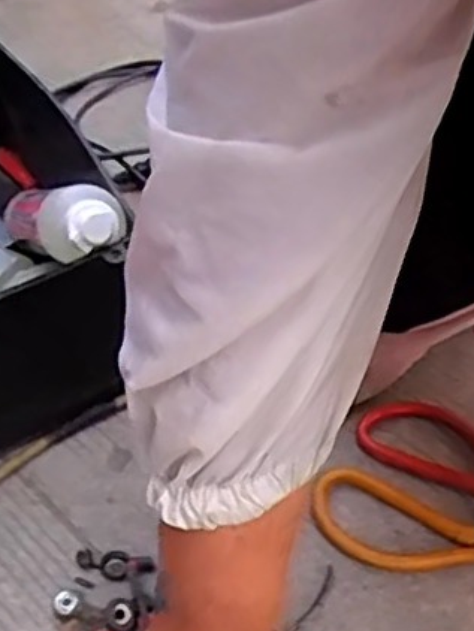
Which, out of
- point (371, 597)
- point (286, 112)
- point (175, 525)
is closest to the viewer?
point (286, 112)

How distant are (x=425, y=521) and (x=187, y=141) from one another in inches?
12.54

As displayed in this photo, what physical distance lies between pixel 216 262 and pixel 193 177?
0.093 ft

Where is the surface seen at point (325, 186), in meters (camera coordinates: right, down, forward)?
(0.028, -0.041, 0.280)

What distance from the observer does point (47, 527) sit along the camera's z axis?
1.722 feet

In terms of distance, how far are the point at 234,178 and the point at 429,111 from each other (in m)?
0.07

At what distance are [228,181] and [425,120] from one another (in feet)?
0.22

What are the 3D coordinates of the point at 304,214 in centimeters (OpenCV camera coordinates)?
(2.2, -3.2, 28.0)

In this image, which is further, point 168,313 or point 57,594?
point 57,594

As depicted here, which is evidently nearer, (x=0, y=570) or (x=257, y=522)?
(x=257, y=522)

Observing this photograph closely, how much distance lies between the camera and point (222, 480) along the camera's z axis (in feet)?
1.07

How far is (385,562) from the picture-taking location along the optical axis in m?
0.49

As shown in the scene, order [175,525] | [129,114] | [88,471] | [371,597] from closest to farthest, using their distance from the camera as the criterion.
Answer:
[175,525], [371,597], [88,471], [129,114]

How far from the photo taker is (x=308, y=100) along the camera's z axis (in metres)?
0.27

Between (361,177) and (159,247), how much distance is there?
0.233ft

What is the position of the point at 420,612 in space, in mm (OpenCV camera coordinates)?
(103, 167, 473)

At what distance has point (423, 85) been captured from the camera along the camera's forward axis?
0.900 ft

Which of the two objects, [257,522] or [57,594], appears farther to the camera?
[57,594]

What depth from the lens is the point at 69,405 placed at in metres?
0.56

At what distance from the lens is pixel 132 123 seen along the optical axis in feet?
2.59

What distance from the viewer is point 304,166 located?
0.28 metres

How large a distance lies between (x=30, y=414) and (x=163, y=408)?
25.3 centimetres

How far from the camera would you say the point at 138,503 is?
20.86 inches
